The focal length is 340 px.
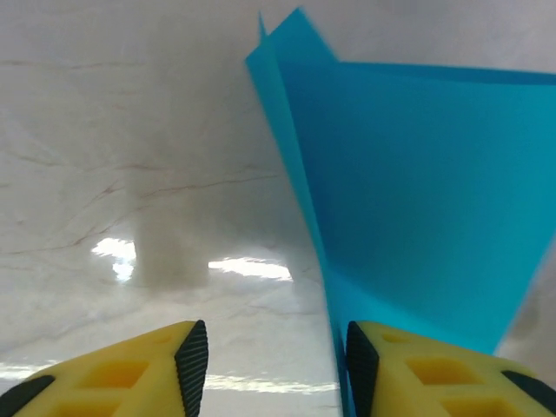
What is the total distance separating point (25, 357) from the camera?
0.108m

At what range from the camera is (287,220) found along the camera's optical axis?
0.346 feet

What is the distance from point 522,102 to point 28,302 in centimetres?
16.2

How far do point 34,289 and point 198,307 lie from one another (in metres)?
0.049

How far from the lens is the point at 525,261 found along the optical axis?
12.6 centimetres

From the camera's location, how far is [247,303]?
4.49 inches

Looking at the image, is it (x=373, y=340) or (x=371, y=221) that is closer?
(x=373, y=340)

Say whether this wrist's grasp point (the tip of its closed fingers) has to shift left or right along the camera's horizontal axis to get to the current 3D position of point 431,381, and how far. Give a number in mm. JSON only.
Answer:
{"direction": "right", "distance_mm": 32}

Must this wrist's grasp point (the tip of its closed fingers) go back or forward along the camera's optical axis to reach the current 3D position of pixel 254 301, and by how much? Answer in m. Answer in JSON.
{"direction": "forward", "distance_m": 0.021}

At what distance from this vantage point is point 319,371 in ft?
0.428

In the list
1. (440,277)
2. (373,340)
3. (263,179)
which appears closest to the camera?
(373,340)

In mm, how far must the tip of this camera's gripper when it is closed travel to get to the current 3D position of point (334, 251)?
34

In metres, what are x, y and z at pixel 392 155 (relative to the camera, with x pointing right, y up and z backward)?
(0.036, 0.016, -0.102)

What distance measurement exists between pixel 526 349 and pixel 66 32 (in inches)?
7.83

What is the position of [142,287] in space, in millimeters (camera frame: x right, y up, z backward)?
(-41, -24, -106)

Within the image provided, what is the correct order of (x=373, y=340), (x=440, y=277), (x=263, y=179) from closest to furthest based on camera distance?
1. (x=373, y=340)
2. (x=263, y=179)
3. (x=440, y=277)

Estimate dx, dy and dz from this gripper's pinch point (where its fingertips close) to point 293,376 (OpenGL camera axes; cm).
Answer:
(0.7, -2.8, -3.6)

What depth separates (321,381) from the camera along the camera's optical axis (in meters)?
0.133

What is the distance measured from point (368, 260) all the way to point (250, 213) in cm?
4.4

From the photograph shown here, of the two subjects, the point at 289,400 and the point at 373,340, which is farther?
the point at 289,400

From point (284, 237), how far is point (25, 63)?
0.081 m

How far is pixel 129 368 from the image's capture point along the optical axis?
7.0cm

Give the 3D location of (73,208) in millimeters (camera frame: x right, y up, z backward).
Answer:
(-55, 0, -94)

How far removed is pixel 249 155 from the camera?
0.096 meters

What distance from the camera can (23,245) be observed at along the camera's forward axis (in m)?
0.095

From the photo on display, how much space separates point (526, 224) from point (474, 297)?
3.2 cm
